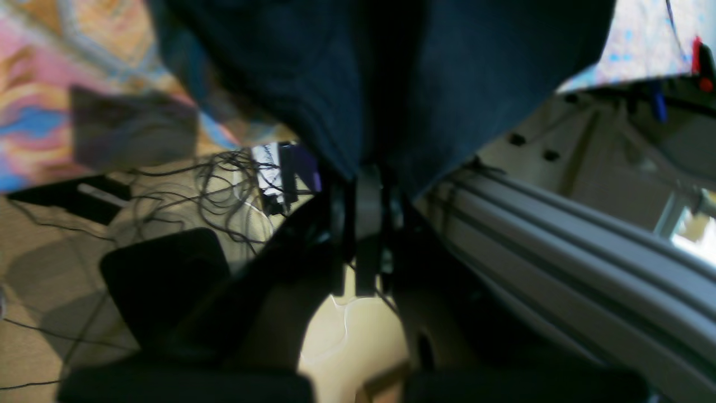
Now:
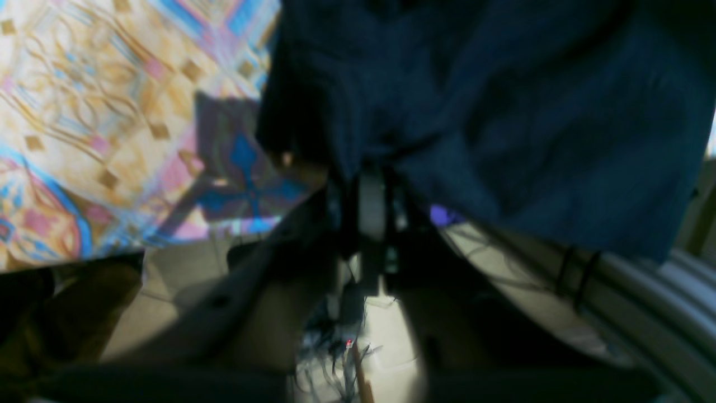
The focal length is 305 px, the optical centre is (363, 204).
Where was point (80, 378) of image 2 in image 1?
on the gripper
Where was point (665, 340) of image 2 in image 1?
[518, 257]
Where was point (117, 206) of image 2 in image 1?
out of view
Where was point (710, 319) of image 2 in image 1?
[551, 228]
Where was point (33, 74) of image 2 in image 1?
out of view
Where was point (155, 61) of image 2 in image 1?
out of view
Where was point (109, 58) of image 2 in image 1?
out of view
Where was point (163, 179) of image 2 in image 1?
out of view
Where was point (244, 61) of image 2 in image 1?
out of view
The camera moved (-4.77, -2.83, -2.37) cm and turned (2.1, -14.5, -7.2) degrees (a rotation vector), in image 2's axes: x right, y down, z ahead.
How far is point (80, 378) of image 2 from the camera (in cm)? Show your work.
Match in image 1: it moves with the camera, so can't triangulate
Depth by eye: about 3.9 cm
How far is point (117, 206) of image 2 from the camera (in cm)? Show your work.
Match in image 1: out of view, so can't triangulate
Depth by eye: about 15.5 cm
